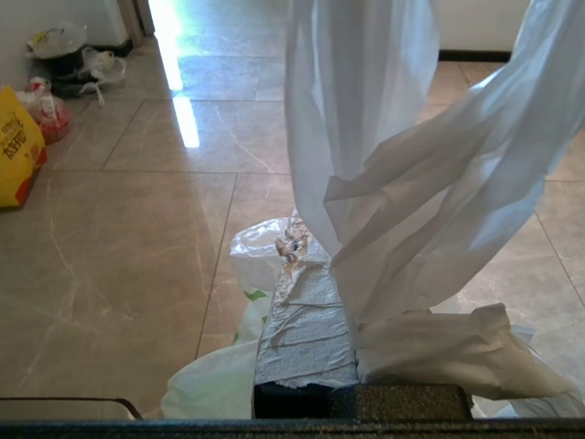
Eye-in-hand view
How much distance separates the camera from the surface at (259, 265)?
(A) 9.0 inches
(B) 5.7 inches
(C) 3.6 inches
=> (A)
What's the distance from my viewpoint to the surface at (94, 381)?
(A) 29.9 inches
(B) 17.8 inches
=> (A)
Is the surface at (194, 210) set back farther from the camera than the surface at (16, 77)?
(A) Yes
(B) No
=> (B)
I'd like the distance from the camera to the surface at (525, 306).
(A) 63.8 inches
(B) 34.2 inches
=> (B)
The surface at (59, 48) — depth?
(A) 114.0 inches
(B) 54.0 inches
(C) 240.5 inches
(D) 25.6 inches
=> (B)
